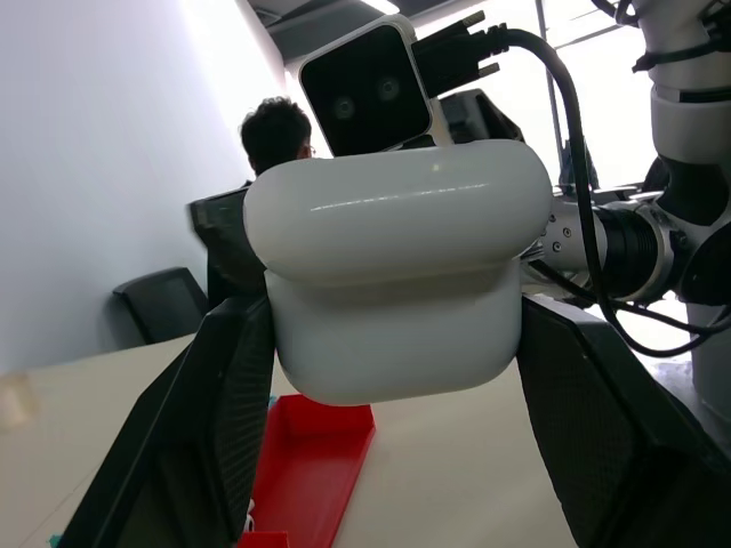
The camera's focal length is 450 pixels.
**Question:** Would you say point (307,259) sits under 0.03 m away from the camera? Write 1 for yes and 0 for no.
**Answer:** 0

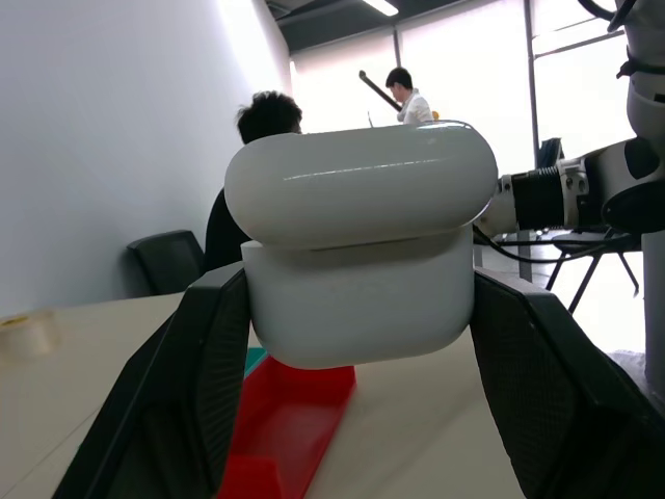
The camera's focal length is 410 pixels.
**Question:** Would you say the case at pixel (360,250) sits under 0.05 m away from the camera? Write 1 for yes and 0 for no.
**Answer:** 0

